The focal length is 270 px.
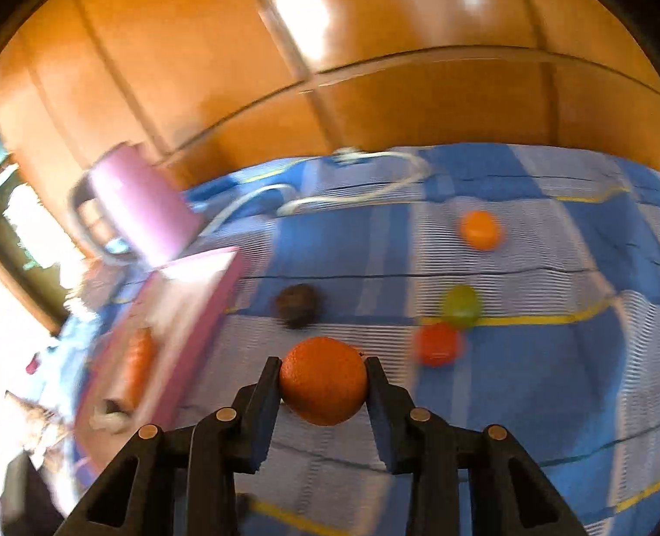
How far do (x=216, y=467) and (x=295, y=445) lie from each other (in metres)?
0.117

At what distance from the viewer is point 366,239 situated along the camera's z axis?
0.262 meters

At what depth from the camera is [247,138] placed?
44.8 centimetres

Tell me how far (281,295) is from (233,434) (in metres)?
0.163

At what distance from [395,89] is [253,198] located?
0.304 metres

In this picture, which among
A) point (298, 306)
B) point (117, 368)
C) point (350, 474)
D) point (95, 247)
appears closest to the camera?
point (350, 474)

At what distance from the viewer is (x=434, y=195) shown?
27.7cm

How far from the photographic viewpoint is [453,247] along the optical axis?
221mm

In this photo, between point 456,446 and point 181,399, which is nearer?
point 456,446

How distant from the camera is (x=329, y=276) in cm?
24.9

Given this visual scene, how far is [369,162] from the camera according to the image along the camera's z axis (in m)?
0.372

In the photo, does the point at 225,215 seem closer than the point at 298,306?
No

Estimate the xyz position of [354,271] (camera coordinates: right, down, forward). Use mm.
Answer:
(22, 3, 242)

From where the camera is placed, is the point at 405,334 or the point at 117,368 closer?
the point at 405,334

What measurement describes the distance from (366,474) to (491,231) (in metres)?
0.202

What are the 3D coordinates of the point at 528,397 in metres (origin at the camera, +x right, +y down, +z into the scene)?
(0.121, 0.074, 0.113)

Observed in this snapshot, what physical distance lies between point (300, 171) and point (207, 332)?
1.003ft

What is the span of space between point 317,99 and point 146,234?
13.99 inches

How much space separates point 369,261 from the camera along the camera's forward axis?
24.5cm

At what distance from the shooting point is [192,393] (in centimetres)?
19.8

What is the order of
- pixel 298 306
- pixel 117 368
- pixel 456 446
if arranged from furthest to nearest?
pixel 117 368 → pixel 298 306 → pixel 456 446

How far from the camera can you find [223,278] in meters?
0.258

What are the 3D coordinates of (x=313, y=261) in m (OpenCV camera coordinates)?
(-0.016, -0.007, 0.270)
